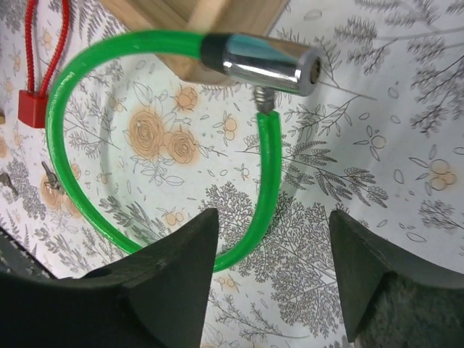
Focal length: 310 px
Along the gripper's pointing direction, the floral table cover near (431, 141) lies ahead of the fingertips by 47 mm.
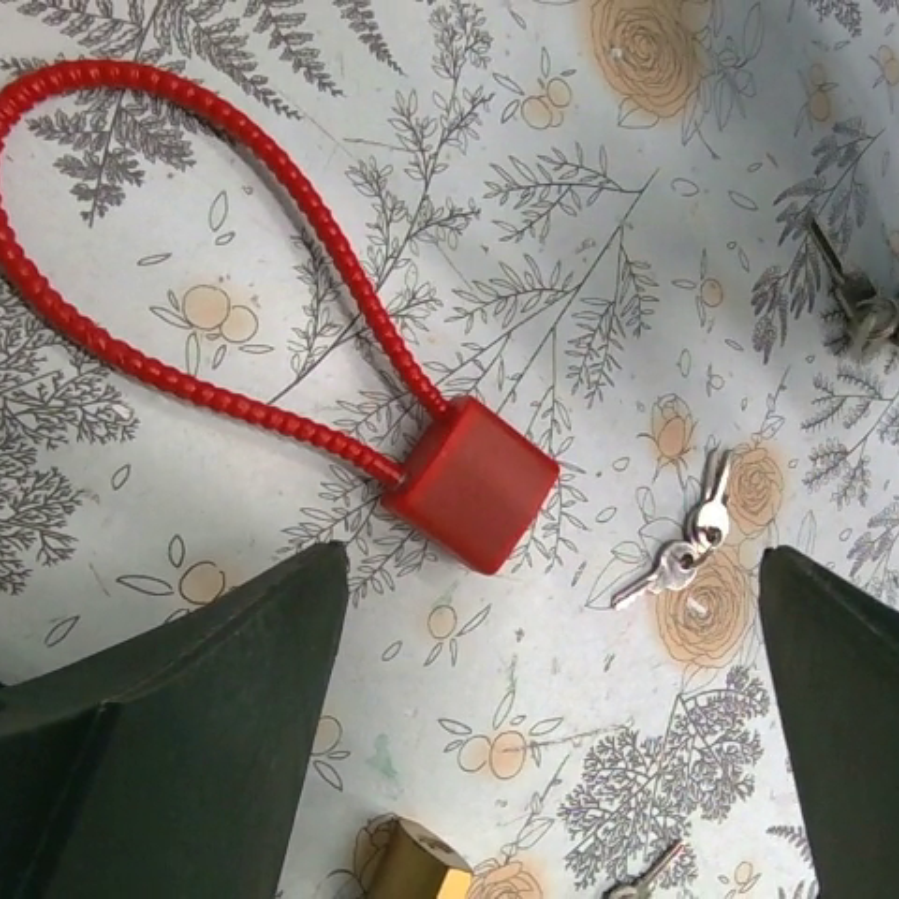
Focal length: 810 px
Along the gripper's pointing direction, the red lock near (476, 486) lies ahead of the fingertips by 38 mm.
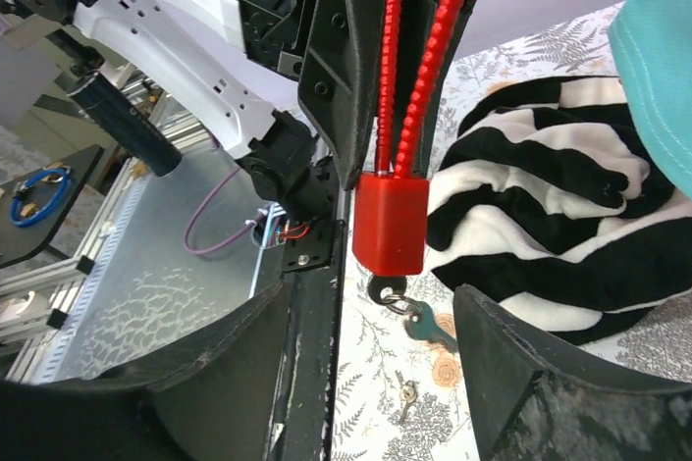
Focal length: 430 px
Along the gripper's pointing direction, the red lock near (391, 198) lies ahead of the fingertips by 11 mm.
